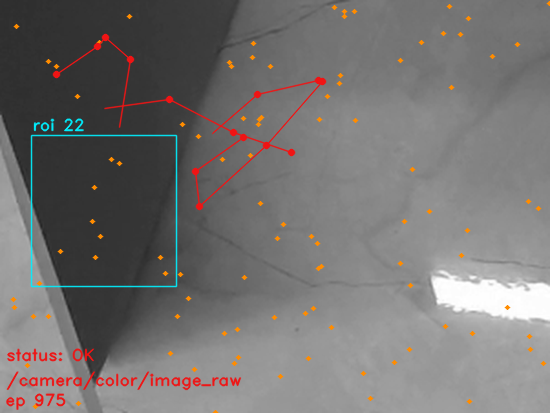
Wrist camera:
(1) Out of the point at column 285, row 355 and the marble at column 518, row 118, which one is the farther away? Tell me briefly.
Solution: The point at column 285, row 355.
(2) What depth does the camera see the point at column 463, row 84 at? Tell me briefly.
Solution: 11.2 centimeters or so.
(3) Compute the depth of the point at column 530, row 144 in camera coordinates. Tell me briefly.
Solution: 10.9 centimeters.
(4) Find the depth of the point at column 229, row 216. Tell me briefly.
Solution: Maybe 15.3 centimeters.
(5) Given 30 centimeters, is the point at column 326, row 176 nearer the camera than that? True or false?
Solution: true
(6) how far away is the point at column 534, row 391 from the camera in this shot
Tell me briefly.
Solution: 12.4 centimeters or so.
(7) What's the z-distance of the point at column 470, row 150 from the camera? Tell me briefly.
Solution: 11.5 centimeters or so.
